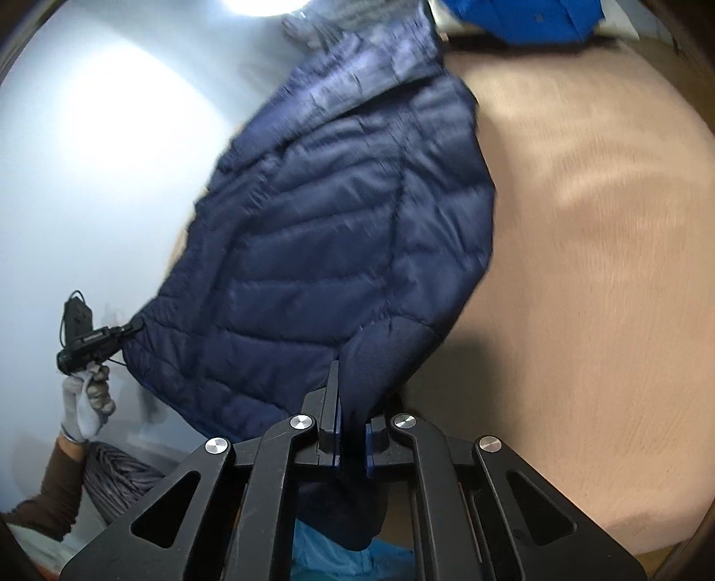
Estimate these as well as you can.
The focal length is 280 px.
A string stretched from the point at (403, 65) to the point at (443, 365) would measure 34.6 cm.
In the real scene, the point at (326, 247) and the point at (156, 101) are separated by 73.8 cm, point to point.
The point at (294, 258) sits 23.1 cm from the camera.
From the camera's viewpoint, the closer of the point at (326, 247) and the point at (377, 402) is the point at (377, 402).
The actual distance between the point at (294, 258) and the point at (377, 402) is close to 16.8 cm.
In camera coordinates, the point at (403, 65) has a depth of 25.0 cm.
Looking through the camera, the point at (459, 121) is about 16.9 cm away.
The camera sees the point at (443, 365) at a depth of 14.5 cm.
